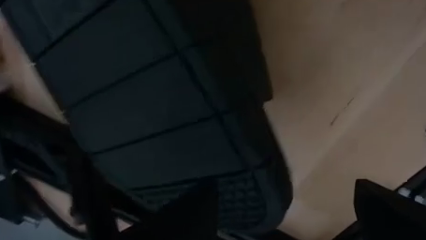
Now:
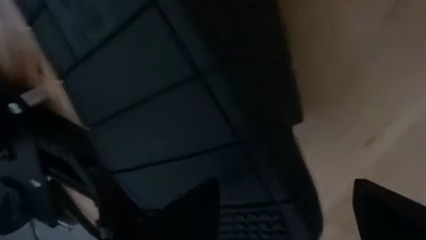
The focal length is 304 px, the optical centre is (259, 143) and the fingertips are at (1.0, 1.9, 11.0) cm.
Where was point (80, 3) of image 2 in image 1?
out of view
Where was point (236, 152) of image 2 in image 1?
[212, 124]
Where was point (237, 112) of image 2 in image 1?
[215, 87]
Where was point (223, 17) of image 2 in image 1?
[200, 2]
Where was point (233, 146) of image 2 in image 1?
[210, 119]
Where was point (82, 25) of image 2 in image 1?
[58, 6]
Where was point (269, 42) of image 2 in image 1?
[241, 26]
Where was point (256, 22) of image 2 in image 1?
[229, 7]
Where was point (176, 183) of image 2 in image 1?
[155, 161]
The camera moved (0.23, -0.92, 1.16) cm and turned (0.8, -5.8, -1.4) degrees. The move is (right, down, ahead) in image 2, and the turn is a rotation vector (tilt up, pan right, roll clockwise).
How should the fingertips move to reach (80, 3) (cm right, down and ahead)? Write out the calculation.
Match in image 1: out of view, so can't triangulate
Depth by eye ≈ 10.4 cm
Right of the camera = (x - centre x) × depth / focal length = (80 - 259) × 10.4 / 304 = -6.1 cm
Down from the camera = (y - centre y) × depth / focal length = (3 - 143) × 10.4 / 304 = -4.8 cm
From the fingertips = (right, down, depth) - fingertips = (-6.1, -4.8, 10.4) - (1.0, 1.9, 11.0) = (-7.1, -6.7, -0.6) cm
Would closing now pinch that exact spot? no
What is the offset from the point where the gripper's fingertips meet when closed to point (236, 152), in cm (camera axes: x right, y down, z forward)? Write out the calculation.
Match in image 1: (212, 124)
Lens distortion: small
With the camera's turn undone = (212, 124) rotated by (-0.8, 5.8, 1.4) degrees = (244, 128)
Disparity in y = 128 - 152 = -24 px
Pixels from centre = 128 - 143 = -15 px
Depth = (focal length × move down - pixels from centre × move ahead) / disparity = (304 × (-0.92) - (-15) × 1.16) / (-24) = (-279.68 - (-17.4)) / (-24) = -262.28 / (-24) = 10.9 cm
Right of the camera = (x - centre x) × depth / focal length = (236 - 259) × 10.9 / 304 = -0.8 cm
Down from the camera = (y - centre y) × depth / focal length = (152 - 143) × 10.9 / 304 = 0.3 cm
From the fingertips = (right, down, depth) - fingertips = (-0.8, 0.3, 10.9) - (1.0, 1.9, 11.0) = (-1.8, -1.6, -0.1) cm
Would closing now pinch that exact spot? maybe
